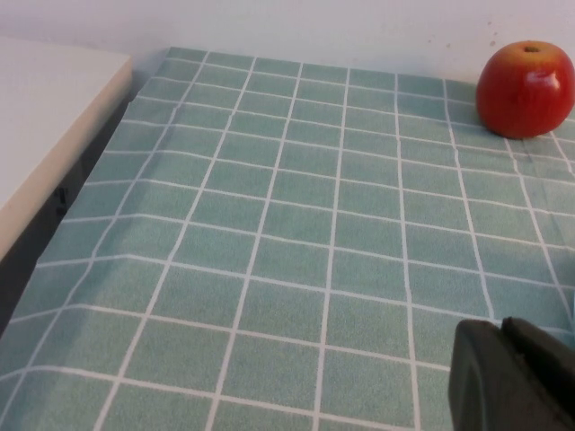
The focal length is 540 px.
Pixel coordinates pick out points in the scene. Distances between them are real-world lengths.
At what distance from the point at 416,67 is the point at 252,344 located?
1.434 feet

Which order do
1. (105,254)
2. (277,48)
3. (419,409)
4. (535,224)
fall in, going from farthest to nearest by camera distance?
1. (277,48)
2. (535,224)
3. (105,254)
4. (419,409)

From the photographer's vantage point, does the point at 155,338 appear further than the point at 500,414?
Yes

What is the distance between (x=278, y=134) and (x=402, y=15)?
8.63 inches

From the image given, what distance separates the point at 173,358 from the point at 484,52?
1.634 ft

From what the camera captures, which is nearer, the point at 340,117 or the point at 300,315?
the point at 300,315

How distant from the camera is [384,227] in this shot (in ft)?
1.30

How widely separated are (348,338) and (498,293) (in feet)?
0.37

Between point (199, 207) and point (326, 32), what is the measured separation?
12.24 inches

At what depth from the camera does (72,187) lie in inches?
18.82

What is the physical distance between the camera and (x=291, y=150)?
471 mm

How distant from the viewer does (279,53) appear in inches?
24.65

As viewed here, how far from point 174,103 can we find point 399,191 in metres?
0.23

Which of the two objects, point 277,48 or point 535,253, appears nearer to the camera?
point 535,253

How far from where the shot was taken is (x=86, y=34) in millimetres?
629

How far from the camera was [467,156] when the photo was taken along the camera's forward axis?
490 millimetres

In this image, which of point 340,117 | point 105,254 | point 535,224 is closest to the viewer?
point 105,254

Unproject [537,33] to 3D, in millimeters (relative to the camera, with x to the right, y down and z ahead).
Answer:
(267, -203, 595)

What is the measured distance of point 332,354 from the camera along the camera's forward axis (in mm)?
304

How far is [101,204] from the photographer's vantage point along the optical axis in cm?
39.0

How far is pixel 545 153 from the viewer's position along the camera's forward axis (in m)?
0.50

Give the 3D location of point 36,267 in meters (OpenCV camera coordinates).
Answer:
(-0.156, 0.028, 0.338)

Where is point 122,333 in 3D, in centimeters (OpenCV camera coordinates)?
(-9.1, 6.2, 30.1)
